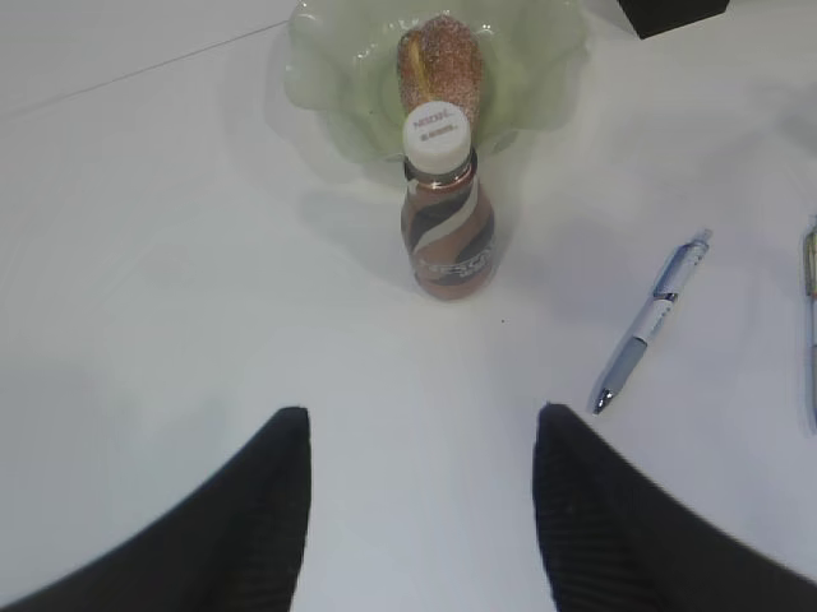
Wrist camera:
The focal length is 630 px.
[INFO] the coffee distance from fingertips: 23.4cm
[INFO] gripper-frame offset to the plate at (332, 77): 6.5cm left, then 4.8cm up, then 41.2cm forward
[INFO] measured fingertip distance to the blue pen: 32.5cm
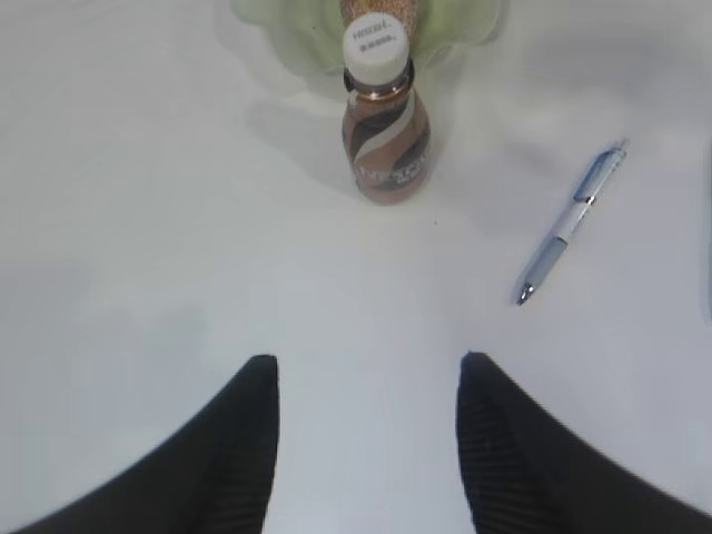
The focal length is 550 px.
[INFO] the coffee bottle at (386, 111) distance from fingertips: 20.8cm
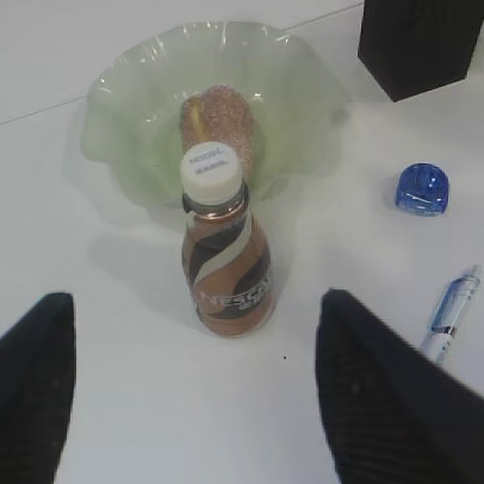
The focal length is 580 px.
[INFO] the bottle at (225, 258) distance from fingertips: 21.8cm
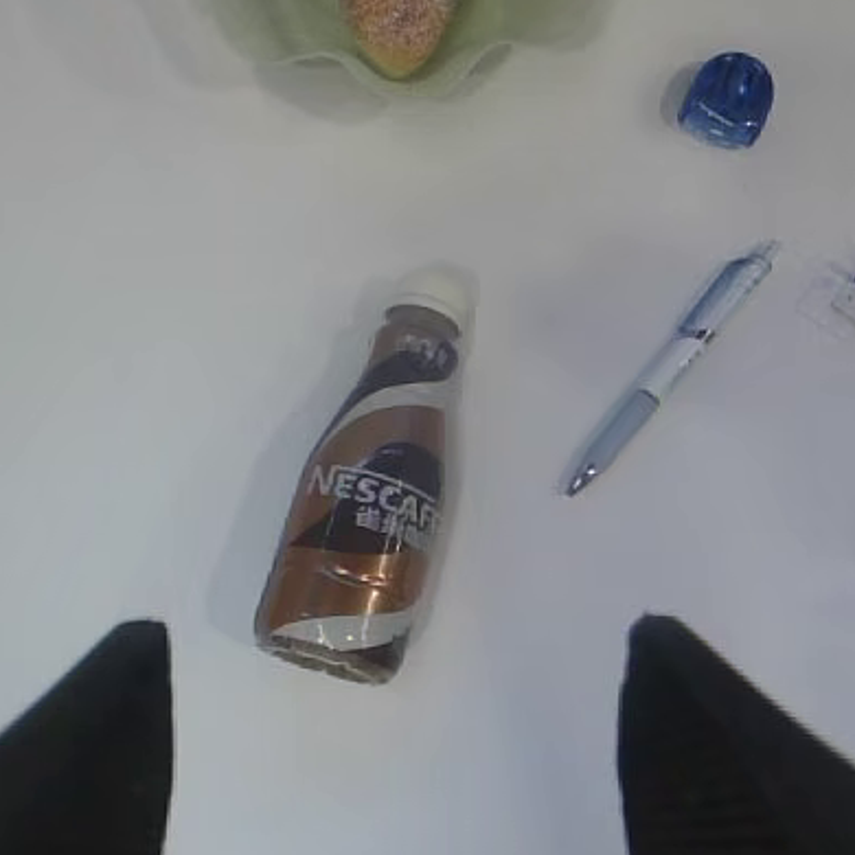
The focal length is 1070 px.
[INFO] the bottle distance from fingertips: 27.5cm
